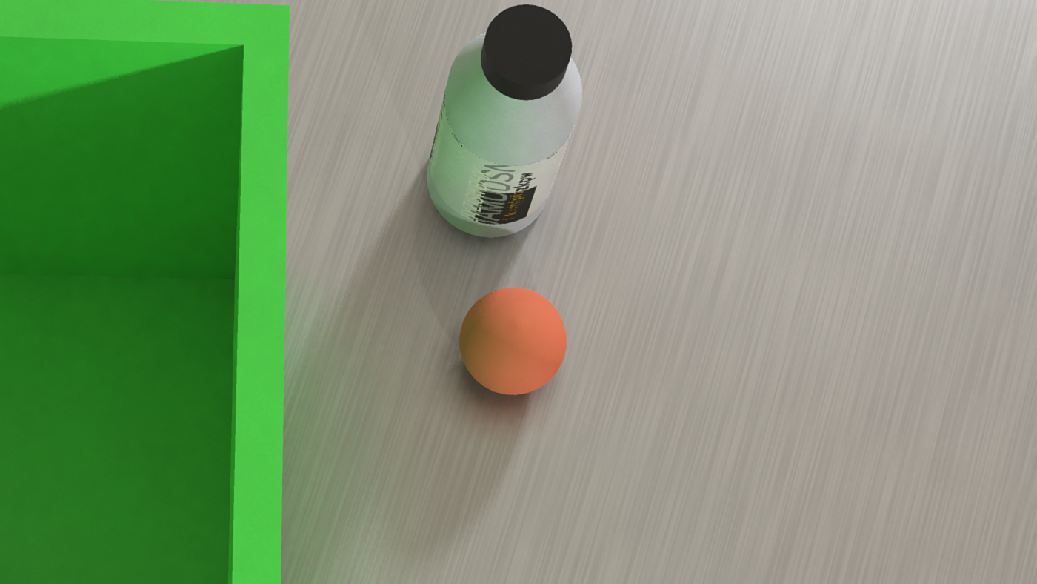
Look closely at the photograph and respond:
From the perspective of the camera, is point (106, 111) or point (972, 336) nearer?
point (106, 111)

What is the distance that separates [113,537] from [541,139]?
21.2 centimetres

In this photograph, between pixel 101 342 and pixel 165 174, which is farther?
pixel 101 342

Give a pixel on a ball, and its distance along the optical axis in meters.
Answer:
[512,341], 0.935 meters

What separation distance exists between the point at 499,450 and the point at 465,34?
0.169 m

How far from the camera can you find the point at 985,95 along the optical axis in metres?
1.031

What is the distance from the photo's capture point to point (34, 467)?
936 millimetres

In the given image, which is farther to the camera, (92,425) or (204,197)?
(92,425)

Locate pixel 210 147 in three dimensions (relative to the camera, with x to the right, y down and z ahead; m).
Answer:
(-0.100, -0.047, 0.841)

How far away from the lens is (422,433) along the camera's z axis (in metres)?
0.960

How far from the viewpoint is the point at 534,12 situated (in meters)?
0.879

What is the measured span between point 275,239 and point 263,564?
96 mm

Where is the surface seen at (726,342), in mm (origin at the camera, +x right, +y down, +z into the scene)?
(79, 19, 985)

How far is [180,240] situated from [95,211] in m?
0.040

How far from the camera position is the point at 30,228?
91.1cm

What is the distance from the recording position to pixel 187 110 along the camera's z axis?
81.0 centimetres

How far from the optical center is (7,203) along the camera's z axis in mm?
887

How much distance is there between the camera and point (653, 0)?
1.028 meters
